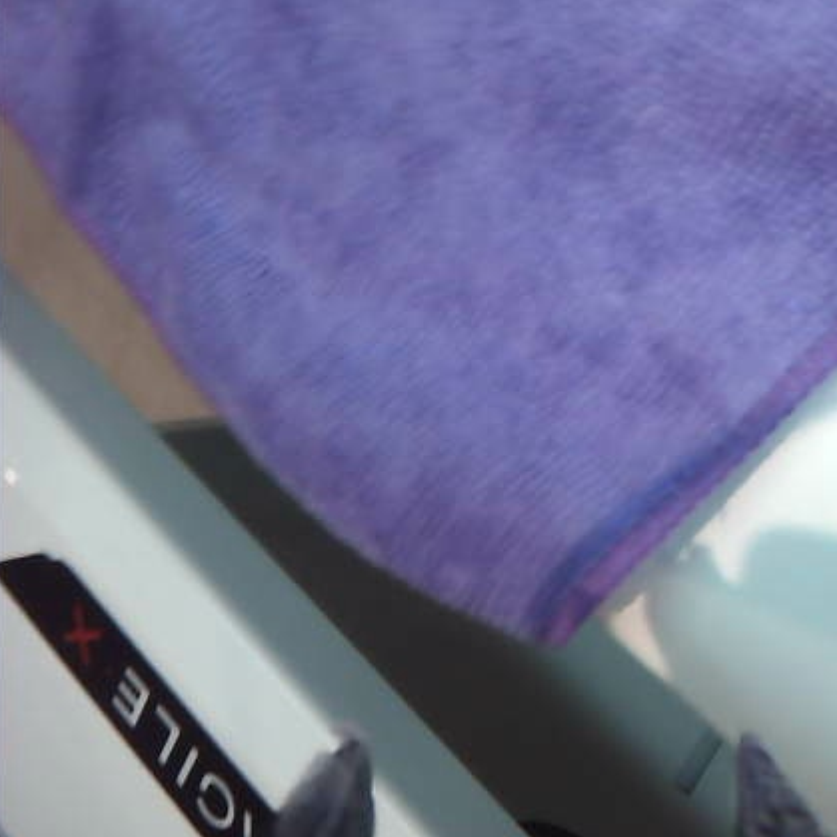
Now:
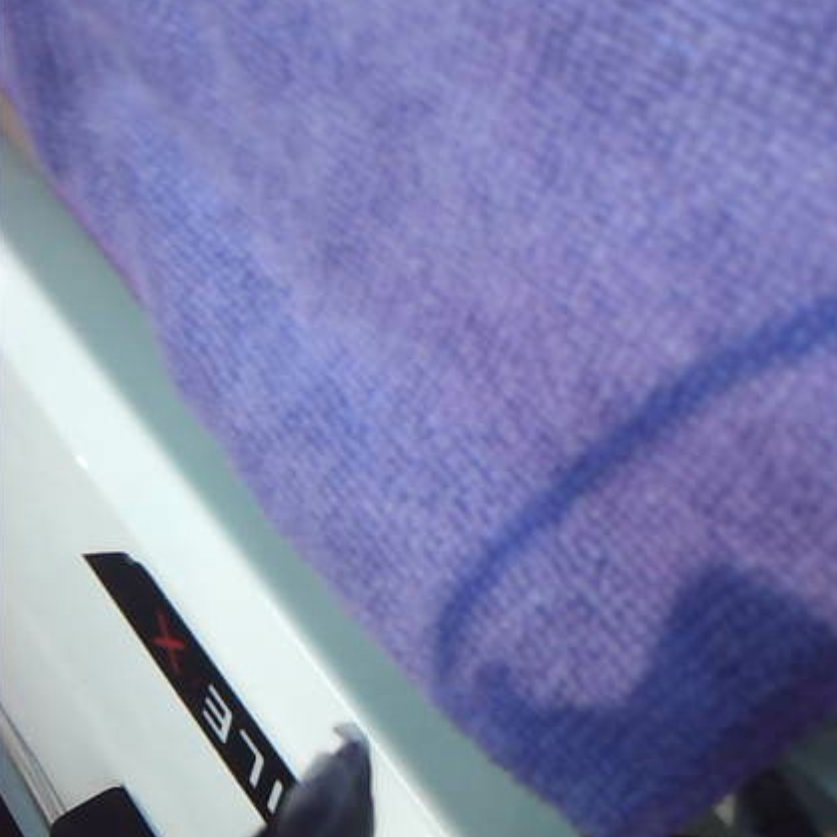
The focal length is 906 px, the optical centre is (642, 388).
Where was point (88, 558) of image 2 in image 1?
out of view
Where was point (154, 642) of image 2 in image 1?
[63, 638]
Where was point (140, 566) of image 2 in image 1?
[62, 564]
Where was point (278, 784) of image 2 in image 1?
[193, 752]
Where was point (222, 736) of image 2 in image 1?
[132, 719]
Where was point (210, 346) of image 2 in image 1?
[228, 323]
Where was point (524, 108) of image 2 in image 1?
[522, 150]
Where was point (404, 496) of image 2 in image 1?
[394, 416]
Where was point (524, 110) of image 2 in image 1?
[521, 151]
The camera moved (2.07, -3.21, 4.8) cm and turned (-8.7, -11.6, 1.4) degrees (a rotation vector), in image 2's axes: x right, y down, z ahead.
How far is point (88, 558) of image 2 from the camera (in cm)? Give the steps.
Match in image 1: out of view, so can't triangulate
Depth ≈ 23.2 cm
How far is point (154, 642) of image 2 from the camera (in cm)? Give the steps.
Match in image 1: (63, 638)
Lens distortion: small
Corrected for the turn = (63, 638) rotated by (8.7, 11.6, -1.4) degrees = (310, 488)
Disparity in x = 310 − 154 = 156 px
Pixels from centre = 310 − 642 = -332 px
Depth = (focal length × move right − pixels from centre × move ahead) / disparity = (906 × 2.07 − (-332) × 4.8) / 156 = (1875.42 − (-1593.6)) / 156 = 3469.02 / 156 = 22.2 cm
